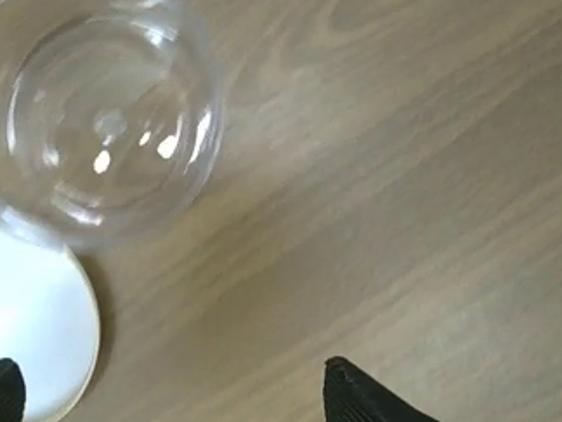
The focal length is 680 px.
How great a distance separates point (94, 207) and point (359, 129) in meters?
0.101

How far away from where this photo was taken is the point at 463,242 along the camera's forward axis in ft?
0.852

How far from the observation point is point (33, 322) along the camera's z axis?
249 millimetres

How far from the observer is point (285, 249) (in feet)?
0.838

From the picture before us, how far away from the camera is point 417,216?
258mm

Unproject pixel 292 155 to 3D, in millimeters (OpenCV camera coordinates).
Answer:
(4, -20, 255)

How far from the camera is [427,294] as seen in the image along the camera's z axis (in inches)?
10.20

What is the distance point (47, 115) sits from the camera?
0.816ft

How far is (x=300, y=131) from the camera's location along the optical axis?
255 millimetres

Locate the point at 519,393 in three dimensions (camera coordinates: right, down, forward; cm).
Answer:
(8.9, 6.9, 26.2)

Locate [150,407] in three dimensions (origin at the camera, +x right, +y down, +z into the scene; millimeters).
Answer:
(-50, 76, 254)

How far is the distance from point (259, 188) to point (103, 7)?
0.086 metres

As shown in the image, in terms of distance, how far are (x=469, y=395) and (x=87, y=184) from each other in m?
0.164

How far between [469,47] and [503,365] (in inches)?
4.59

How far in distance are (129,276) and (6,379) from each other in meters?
0.122

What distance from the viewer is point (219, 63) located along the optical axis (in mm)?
253

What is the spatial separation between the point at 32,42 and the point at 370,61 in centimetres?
12.3

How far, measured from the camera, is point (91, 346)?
250mm
